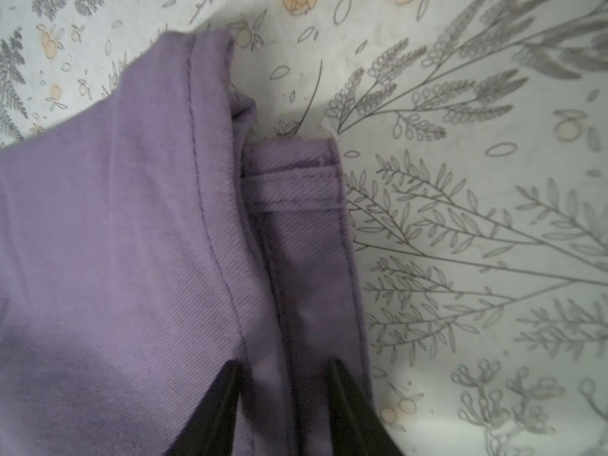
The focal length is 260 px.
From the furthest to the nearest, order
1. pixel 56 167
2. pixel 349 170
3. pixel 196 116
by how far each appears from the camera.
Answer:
pixel 56 167
pixel 349 170
pixel 196 116

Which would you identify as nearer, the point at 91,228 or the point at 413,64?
the point at 413,64

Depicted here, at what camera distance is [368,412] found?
70 mm

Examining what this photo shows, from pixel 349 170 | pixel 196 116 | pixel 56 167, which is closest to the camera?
pixel 196 116

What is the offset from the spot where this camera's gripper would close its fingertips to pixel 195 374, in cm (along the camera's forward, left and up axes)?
(0.4, 3.6, -0.4)

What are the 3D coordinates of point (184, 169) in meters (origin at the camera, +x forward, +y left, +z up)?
(0.084, 0.041, 0.019)

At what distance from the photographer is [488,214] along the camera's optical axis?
9.2 centimetres

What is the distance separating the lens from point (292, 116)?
10.8 centimetres

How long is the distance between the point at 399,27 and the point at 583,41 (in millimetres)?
51

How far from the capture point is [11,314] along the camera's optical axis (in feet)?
0.48

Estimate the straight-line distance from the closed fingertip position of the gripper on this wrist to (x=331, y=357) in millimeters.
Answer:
18

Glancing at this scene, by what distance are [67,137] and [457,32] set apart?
0.621 feet

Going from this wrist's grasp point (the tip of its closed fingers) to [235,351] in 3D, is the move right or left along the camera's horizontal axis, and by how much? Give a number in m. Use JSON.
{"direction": "left", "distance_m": 0.017}

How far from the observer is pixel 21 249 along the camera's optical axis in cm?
14.2

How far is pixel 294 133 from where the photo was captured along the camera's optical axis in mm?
108

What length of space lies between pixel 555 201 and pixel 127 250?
152 millimetres

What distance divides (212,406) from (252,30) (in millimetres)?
131

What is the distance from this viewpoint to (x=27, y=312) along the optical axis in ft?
0.46

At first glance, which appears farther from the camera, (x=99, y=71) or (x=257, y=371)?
(x=99, y=71)

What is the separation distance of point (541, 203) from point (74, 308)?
0.664 feet

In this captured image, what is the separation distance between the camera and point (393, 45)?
9.4 centimetres

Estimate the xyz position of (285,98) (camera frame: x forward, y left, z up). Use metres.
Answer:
(0.107, 0.008, 0.051)

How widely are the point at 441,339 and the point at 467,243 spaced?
35 millimetres

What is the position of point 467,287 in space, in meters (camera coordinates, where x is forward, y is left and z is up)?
(0.096, -0.058, -0.020)

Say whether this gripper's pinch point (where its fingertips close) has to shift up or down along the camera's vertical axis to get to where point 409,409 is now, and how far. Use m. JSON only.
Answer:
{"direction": "down", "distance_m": 0.018}

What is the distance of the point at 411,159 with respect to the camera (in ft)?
0.32

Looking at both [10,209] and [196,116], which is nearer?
[196,116]
